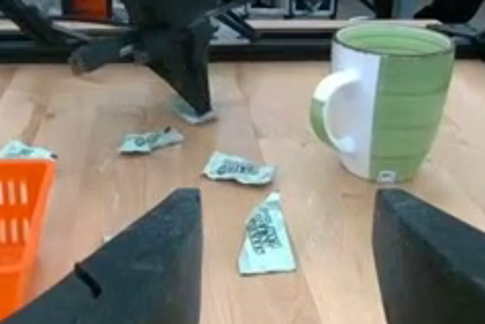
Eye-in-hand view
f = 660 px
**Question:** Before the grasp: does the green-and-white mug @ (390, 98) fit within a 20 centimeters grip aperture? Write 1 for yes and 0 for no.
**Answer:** 1

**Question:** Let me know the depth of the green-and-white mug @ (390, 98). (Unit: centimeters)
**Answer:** approx. 45.6 centimeters

